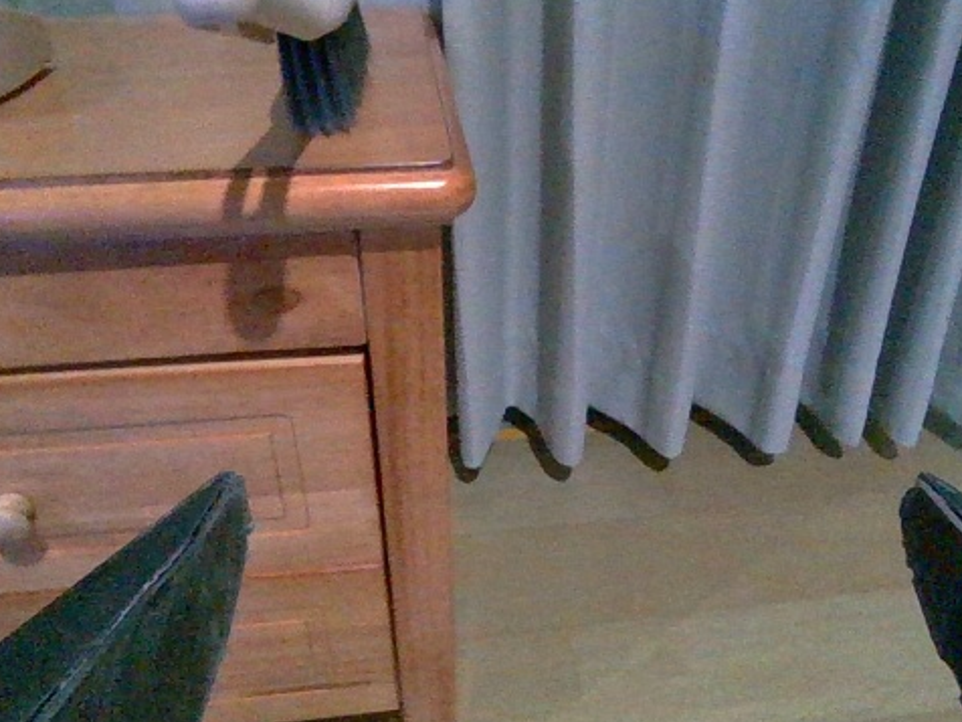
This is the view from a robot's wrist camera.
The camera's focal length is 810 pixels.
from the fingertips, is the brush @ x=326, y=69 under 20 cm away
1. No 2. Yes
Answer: 1.
